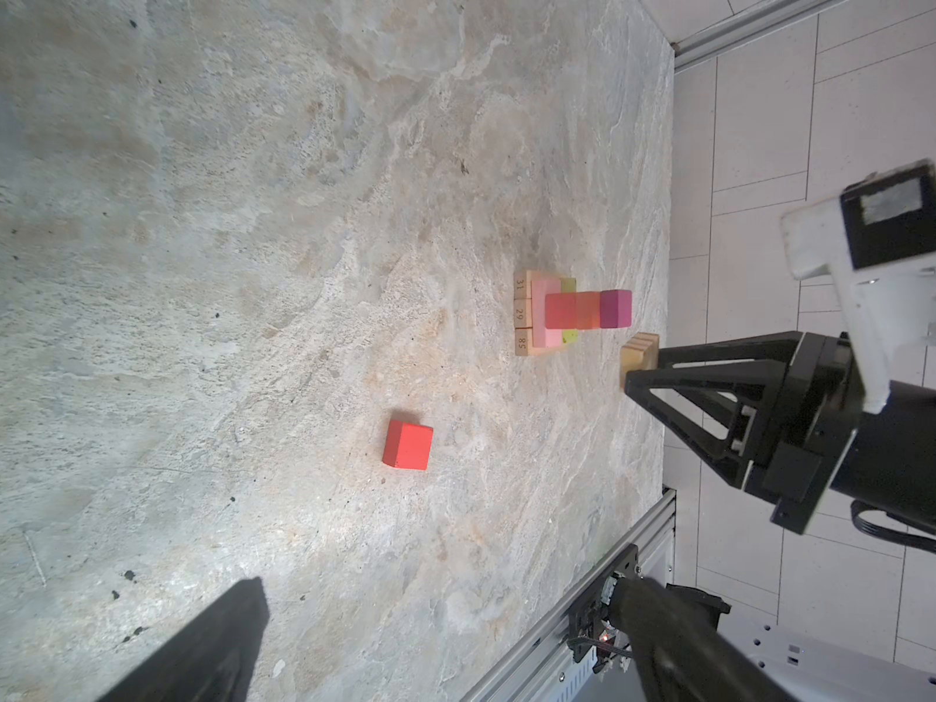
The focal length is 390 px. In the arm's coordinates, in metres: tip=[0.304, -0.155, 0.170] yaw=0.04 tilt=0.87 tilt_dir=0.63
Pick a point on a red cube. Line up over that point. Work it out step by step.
Red cube: at (409, 437)
Where the gripper would land: (227, 470)
Offset right in the picture ≈ 0.111 m
Offset up in the picture ≈ 0.004 m
Picture right, in the arm's axes = (cos(yaw), sin(yaw)) = (cos(0.04), sin(0.04)) = (0.999, 0.040)
Picture up, in the arm's axes = (-sin(yaw), cos(yaw)) = (-0.040, 0.999)
Move = offset right · picture right + offset up · picture up = 0.111 · (0.999, 0.040) + 0.004 · (-0.040, 0.999) = (0.111, 0.008) m
Goal = tip + move = (0.304, -0.155) + (0.111, 0.008) = (0.415, -0.147) m
Length of the move = √(0.111² + 0.008²) = 0.111 m
Already lined up (within 0.02 m)? 0.111 ≥ 0.02, so no
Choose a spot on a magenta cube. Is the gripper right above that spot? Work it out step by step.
Magenta cube: at (615, 300)
Where the gripper would land: (227, 470)
Offset right in the picture ≈ 0.296 m
Offset up in the picture ≈ 0.103 m
Picture right, in the arm's axes = (cos(yaw), sin(yaw)) = (cos(0.04), sin(0.04)) = (0.999, 0.040)
Picture up, in the arm's axes = (-sin(yaw), cos(yaw)) = (-0.040, 0.999)
Move = offset right · picture right + offset up · picture up = 0.296 · (0.999, 0.040) + 0.103 · (-0.040, 0.999) = (0.292, 0.115) m
Goal = tip + move = (0.304, -0.155) + (0.292, 0.115) = (0.596, -0.040) m
Length of the move = √(0.292² + 0.115²) = 0.314 m
Lined up (within 0.02 m)? 0.314 ≥ 0.02, so no
